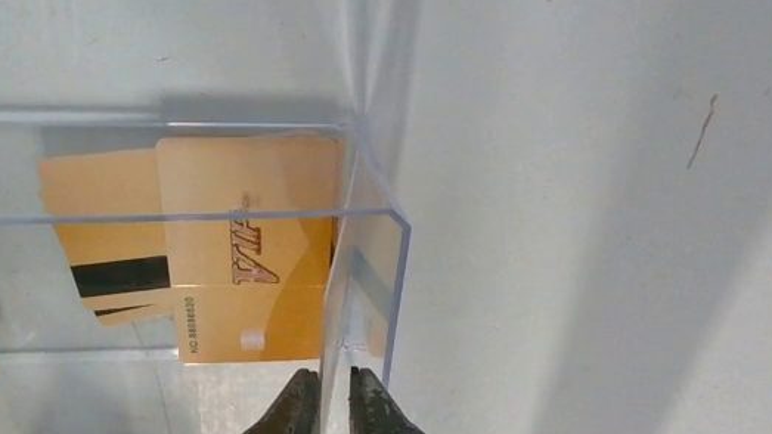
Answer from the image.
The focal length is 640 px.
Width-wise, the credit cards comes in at 0.087 meters.
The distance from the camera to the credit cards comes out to 0.215 meters.
